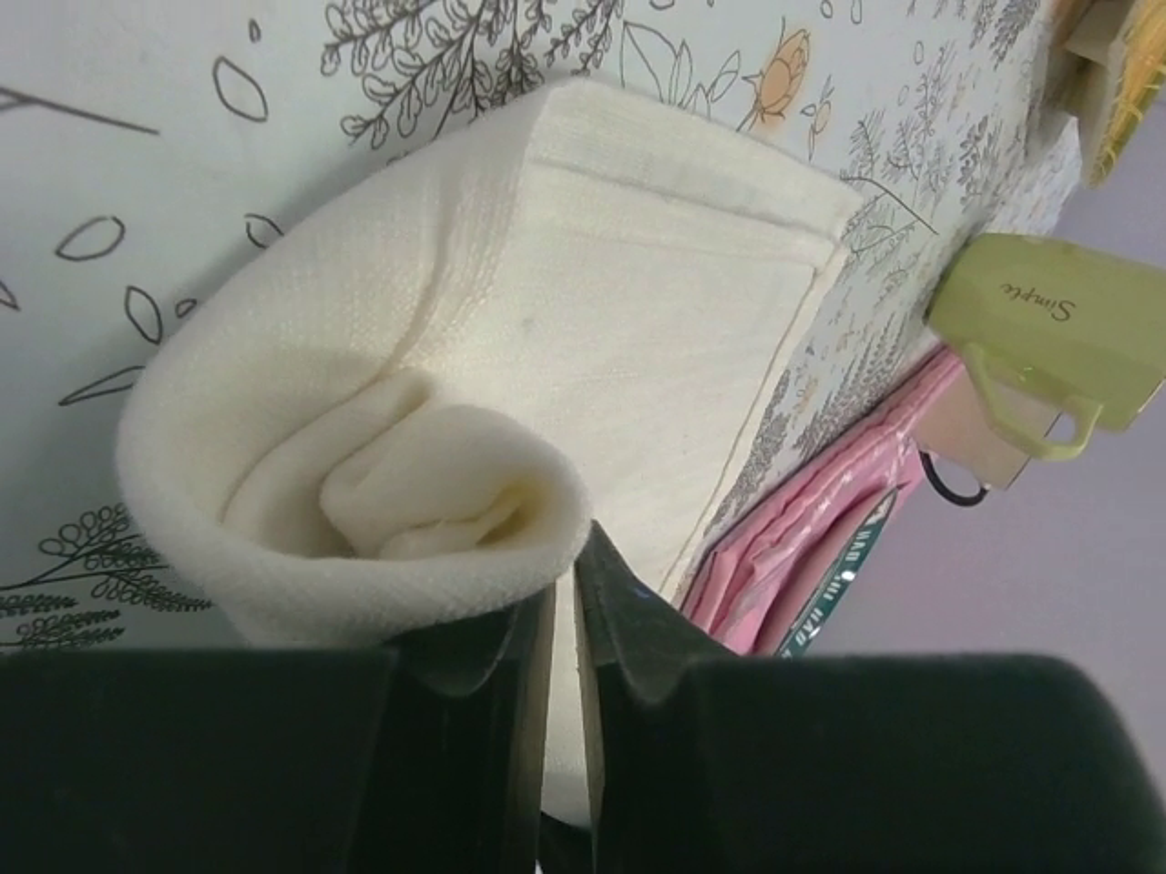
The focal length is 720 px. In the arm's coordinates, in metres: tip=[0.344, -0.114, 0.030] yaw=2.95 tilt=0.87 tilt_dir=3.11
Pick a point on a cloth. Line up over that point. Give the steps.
Cloth: at (536, 328)
Going straight down, the gripper lands at: (517, 499)
Gap right in the picture ≈ 0.007 m
Gap up in the picture ≈ 0.040 m
Picture right, in the arm's axes = (cos(yaw), sin(yaw)) = (cos(2.95), sin(2.95)) = (-0.982, 0.190)
Picture up, in the arm's axes = (-sin(yaw), cos(yaw)) = (-0.190, -0.982)
Move = gap right · picture right + gap up · picture up = 0.007 · (-0.982, 0.190) + 0.040 · (-0.190, -0.982) = (-0.014, -0.038) m
Goal = tip + move = (0.344, -0.114) + (-0.014, -0.038) = (0.330, -0.152) m
Distance to move = √((-0.014)² + (-0.038)²) = 0.040 m
Lined up before the move (within 0.02 m)? 0.040 ≥ 0.02, so no
